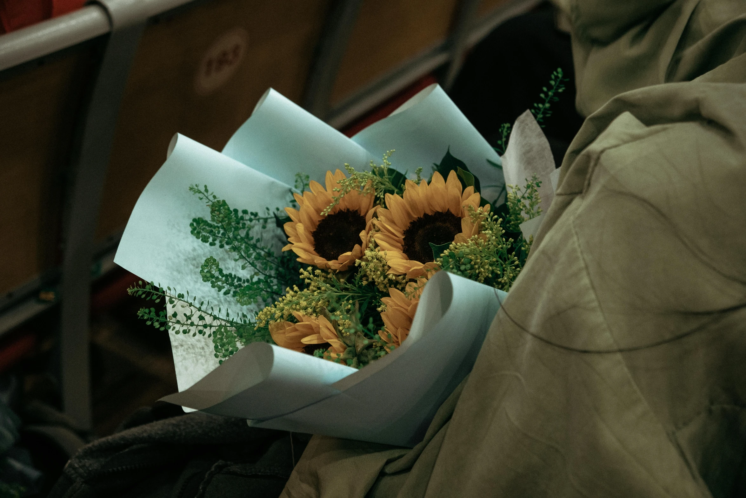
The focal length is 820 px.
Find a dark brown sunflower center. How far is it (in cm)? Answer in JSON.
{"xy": [429, 234], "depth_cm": 76.4}
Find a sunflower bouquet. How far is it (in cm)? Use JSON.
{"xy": [336, 264], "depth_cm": 76.7}
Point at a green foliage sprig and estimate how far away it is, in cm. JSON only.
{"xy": [198, 319], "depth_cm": 75.9}
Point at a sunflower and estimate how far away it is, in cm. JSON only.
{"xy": [423, 222], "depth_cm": 77.1}
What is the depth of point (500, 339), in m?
0.615
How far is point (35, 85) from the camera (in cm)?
114.8
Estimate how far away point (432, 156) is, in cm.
83.8
